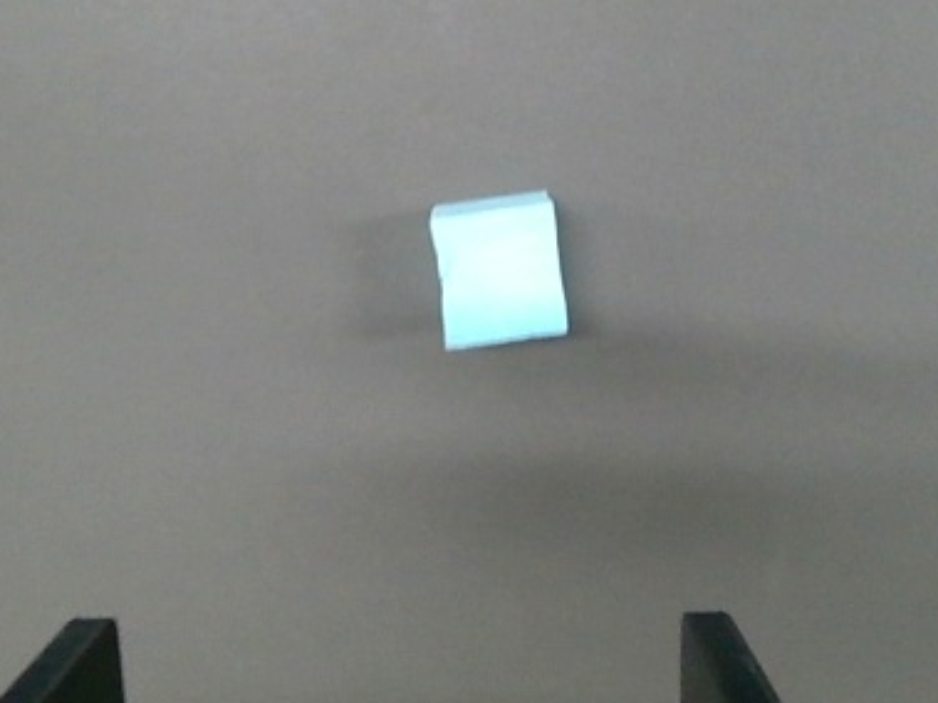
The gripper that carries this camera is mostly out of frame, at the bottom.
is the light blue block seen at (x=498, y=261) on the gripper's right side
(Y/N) Y.
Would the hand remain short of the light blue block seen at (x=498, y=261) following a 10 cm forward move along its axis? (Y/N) Y.
